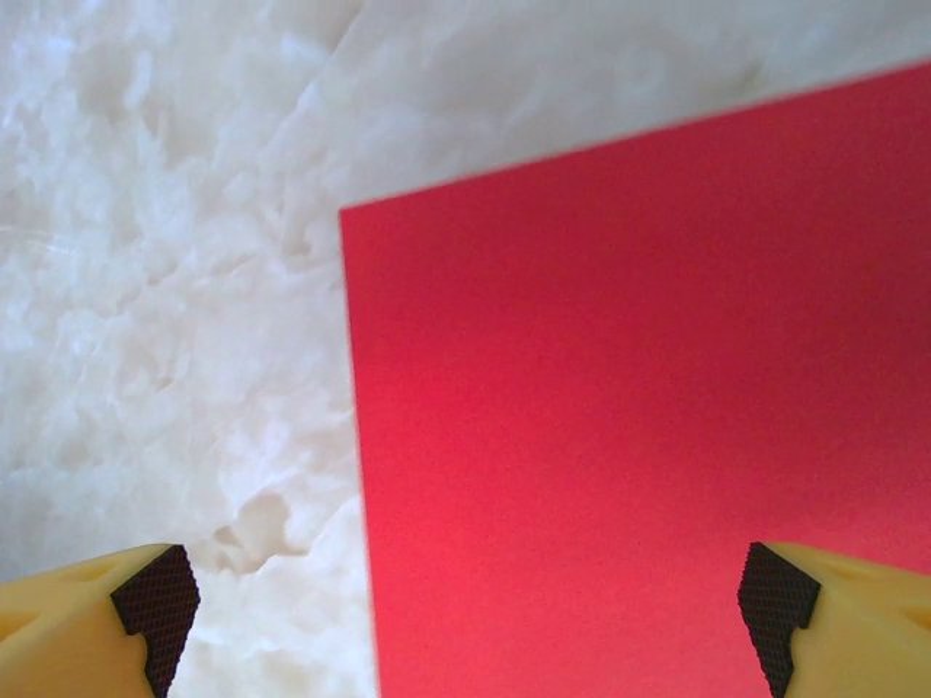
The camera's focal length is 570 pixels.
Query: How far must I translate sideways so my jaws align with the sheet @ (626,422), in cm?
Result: It comes to 4.6 centimeters right.
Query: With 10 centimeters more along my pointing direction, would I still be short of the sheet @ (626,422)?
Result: No
